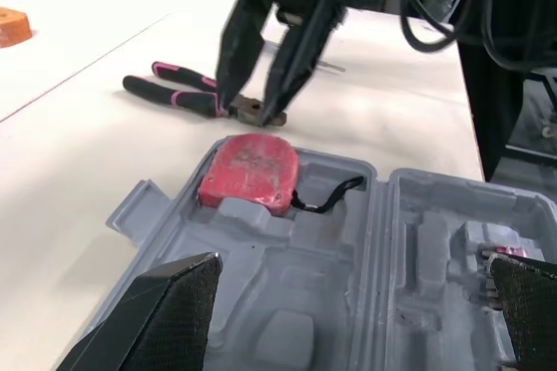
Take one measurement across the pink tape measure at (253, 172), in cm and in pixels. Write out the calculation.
Physical span ≈ 5.7 cm
Endpoints: (209, 167), (297, 177)
Apparent span = √((297 − 209)² + (177 − 167)²) = 89 px
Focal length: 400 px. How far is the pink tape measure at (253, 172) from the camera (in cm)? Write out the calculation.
Distance = focal length × physical span / apparent span = 400 × 5.7 / 89 = 25.6 cm
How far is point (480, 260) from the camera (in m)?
0.24
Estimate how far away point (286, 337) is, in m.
0.20
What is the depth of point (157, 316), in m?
0.07
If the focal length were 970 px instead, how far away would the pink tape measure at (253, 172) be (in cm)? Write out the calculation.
Distance = focal length × physical span / apparent span = 970 × 5.7 / 89 = 62.1 cm
